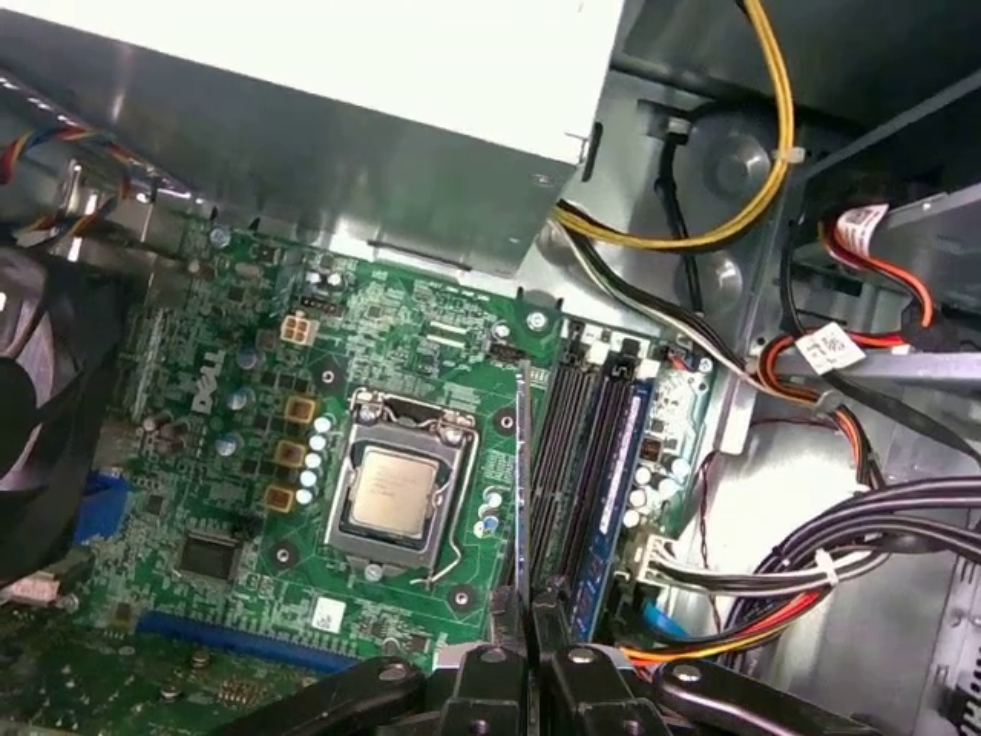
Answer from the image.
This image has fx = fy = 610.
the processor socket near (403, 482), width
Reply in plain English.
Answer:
Width-wise, the processor socket near (403, 482) comes in at 0.050 meters.
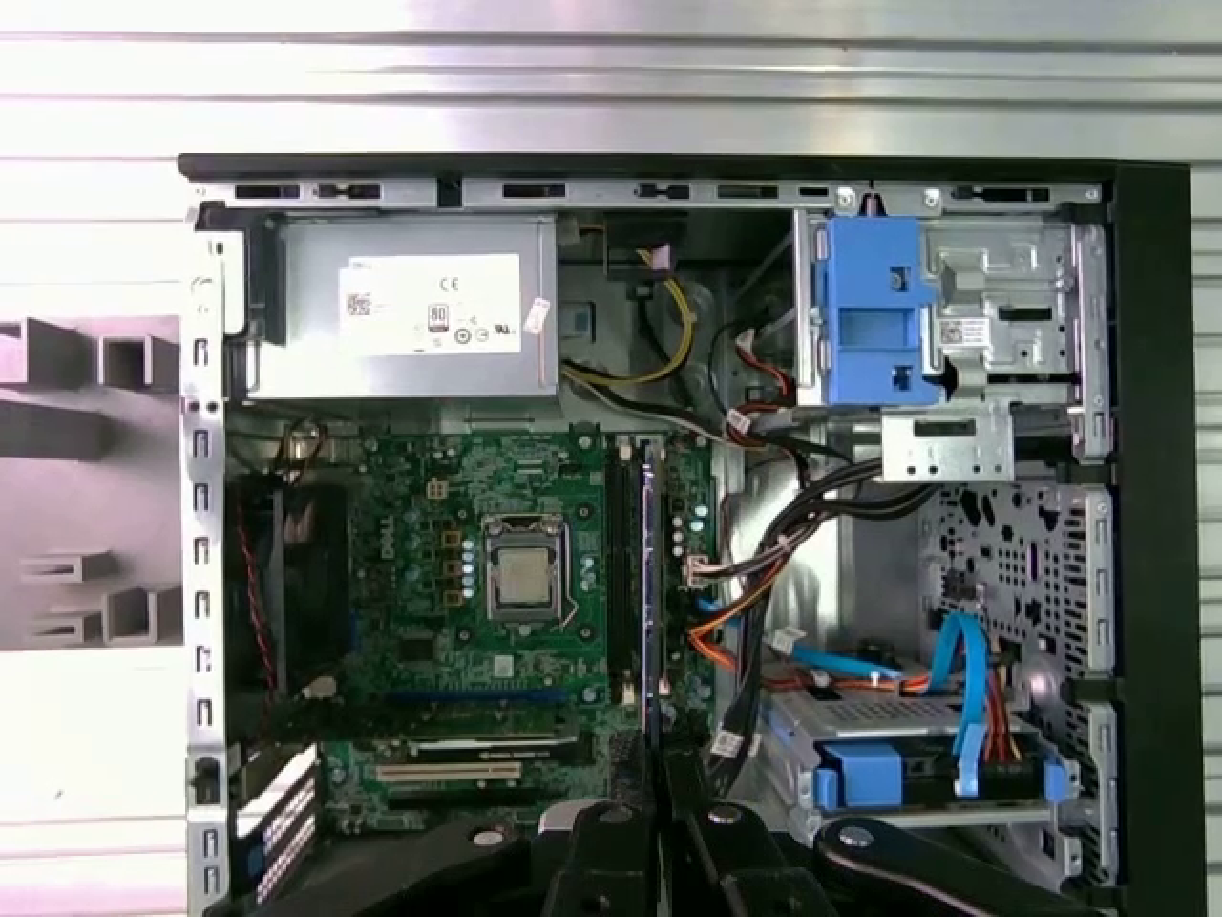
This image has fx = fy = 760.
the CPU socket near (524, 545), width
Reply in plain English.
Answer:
Width-wise, the CPU socket near (524, 545) comes in at 0.050 meters.
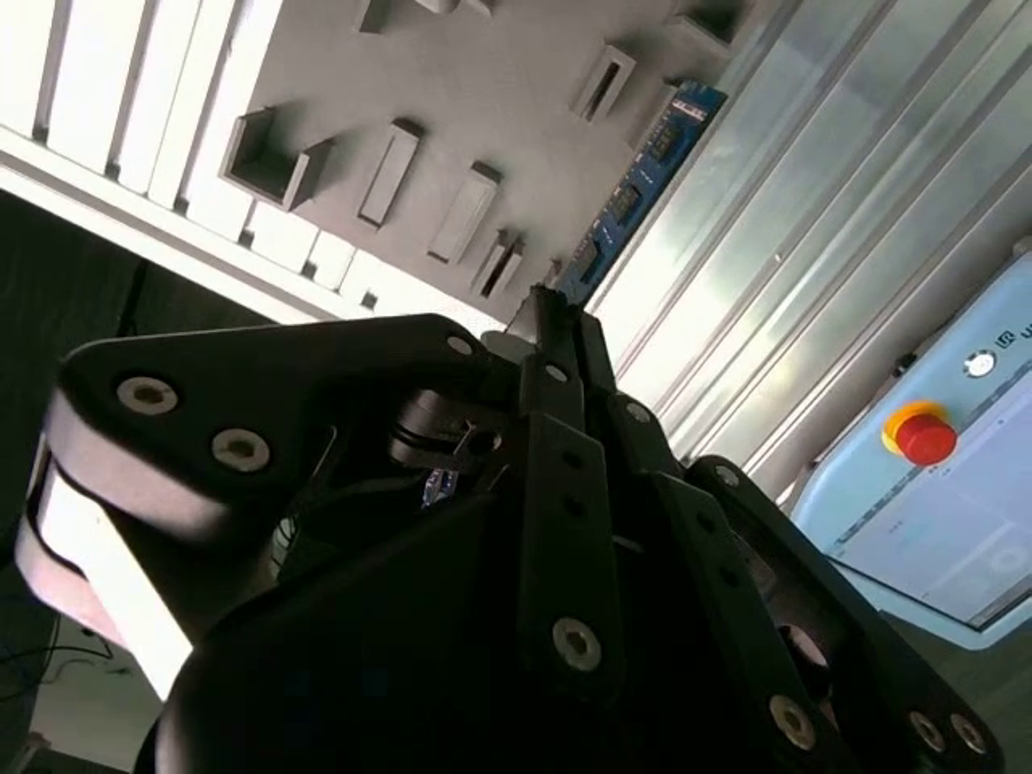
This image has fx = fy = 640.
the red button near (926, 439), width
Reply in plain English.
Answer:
Width-wise, the red button near (926, 439) comes in at 0.030 meters.
